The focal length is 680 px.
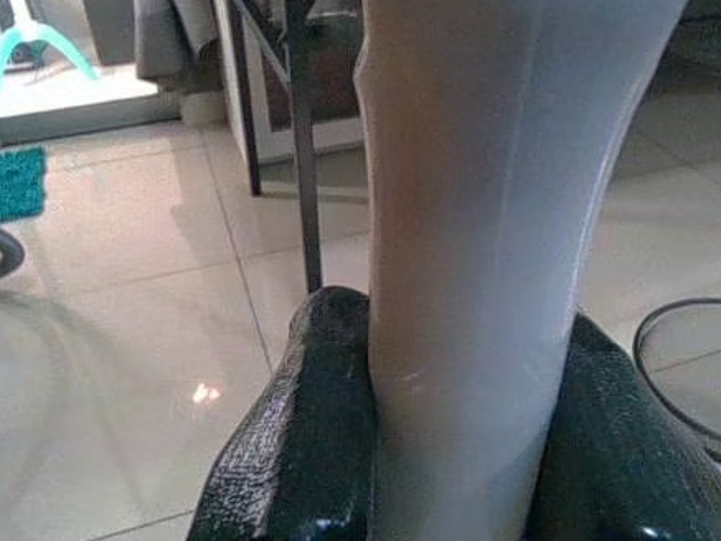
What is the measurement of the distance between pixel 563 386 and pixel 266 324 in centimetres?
97.5

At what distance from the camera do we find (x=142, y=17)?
4.313ft

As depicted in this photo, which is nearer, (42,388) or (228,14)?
(42,388)

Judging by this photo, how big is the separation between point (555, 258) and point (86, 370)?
1011mm

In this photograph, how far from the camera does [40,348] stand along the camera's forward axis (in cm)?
100.7

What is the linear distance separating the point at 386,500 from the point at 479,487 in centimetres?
1.1

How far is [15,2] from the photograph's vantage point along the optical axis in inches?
56.61

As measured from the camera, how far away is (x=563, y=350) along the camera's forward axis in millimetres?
64

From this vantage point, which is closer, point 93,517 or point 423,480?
point 423,480

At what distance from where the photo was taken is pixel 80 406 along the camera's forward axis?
3.033ft

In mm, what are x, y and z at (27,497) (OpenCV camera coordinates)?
(-408, 278, 832)

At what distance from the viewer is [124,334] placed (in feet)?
3.355

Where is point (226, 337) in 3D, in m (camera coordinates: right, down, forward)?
(-0.199, 0.100, 1.006)

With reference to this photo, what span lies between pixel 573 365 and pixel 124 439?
90.6 cm

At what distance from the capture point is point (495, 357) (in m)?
0.062

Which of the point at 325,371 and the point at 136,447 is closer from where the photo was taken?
the point at 325,371

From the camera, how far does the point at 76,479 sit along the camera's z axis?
84.5 centimetres

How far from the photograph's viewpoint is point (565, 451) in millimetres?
63

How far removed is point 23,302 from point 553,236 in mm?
1170

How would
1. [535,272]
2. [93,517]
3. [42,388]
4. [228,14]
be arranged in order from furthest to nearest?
1. [228,14]
2. [42,388]
3. [93,517]
4. [535,272]

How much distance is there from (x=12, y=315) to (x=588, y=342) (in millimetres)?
1147

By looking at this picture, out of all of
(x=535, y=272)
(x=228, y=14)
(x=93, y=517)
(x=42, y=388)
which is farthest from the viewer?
(x=228, y=14)

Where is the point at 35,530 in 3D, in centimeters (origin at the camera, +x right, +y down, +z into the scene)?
(-38.3, 30.7, 80.2)
